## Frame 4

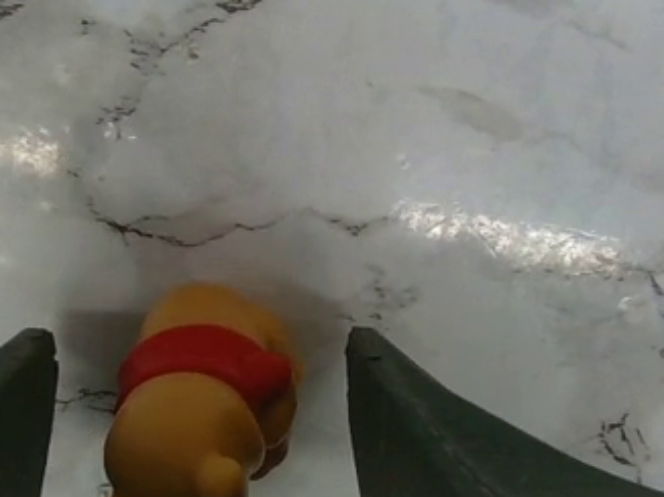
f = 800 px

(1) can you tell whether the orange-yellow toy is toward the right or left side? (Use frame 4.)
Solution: left
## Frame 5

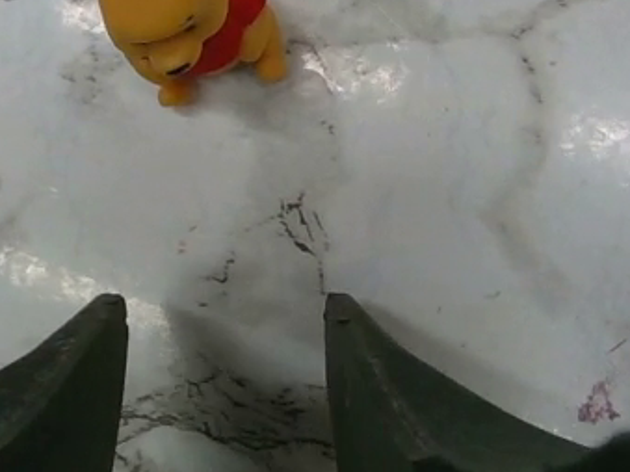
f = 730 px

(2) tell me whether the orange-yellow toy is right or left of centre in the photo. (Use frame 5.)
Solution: left
